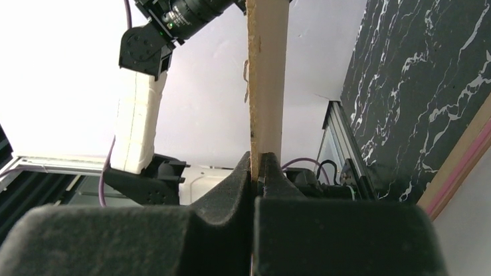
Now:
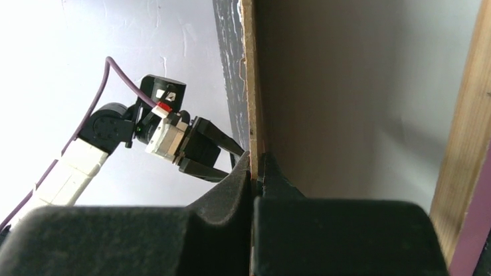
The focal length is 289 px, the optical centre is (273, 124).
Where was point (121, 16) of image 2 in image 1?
out of view
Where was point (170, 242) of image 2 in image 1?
on the gripper
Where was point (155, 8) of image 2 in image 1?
out of view
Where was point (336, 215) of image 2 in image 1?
on the gripper
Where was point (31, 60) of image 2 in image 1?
out of view
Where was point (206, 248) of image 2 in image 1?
on the gripper
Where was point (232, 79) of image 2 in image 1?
[379, 32]
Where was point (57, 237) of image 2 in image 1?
on the gripper
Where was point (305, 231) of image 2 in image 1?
on the gripper
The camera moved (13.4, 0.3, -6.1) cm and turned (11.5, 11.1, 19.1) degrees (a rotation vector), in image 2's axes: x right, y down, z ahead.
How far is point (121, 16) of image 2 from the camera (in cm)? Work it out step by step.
In image 1: out of view, so can't triangulate
Depth ~ 66.7 cm
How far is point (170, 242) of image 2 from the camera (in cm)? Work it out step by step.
In image 1: it moves with the camera, so can't triangulate
Depth ~ 3.1 cm
